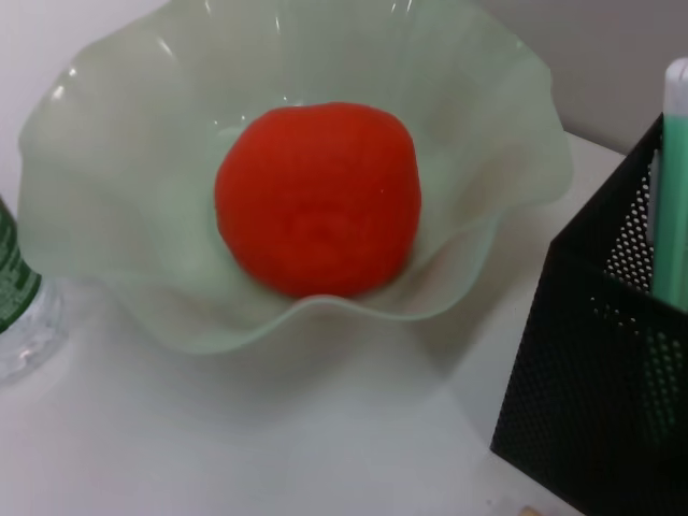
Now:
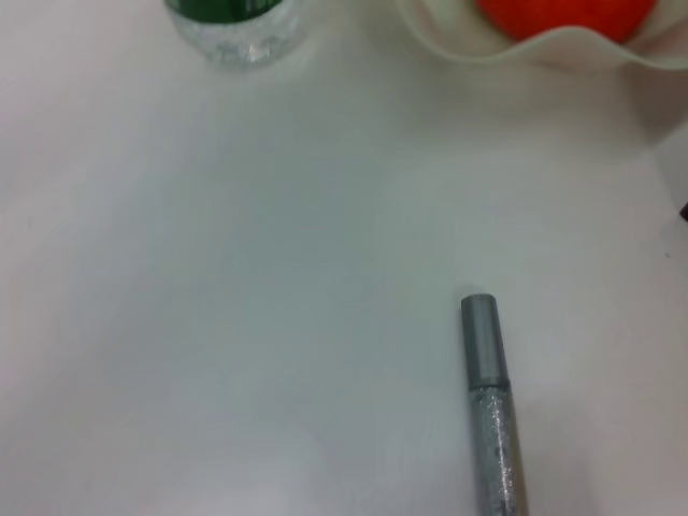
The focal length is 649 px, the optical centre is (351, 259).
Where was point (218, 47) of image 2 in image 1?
out of view
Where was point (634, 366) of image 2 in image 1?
out of view
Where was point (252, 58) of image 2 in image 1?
[5, 374]
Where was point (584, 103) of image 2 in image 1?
[370, 346]
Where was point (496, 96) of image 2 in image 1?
[281, 357]
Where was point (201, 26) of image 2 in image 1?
out of view
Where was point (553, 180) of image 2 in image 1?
[354, 439]
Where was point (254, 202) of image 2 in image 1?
out of view
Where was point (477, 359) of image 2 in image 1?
out of view
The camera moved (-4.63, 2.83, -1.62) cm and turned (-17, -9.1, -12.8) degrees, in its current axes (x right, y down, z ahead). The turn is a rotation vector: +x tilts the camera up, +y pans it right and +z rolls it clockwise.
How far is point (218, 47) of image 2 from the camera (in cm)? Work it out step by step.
Match in image 1: out of view, so can't triangulate
Depth by eye ≈ 27.7 cm
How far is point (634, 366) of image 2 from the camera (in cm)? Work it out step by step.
Match in image 1: out of view, so can't triangulate
Depth by eye ≈ 22.4 cm
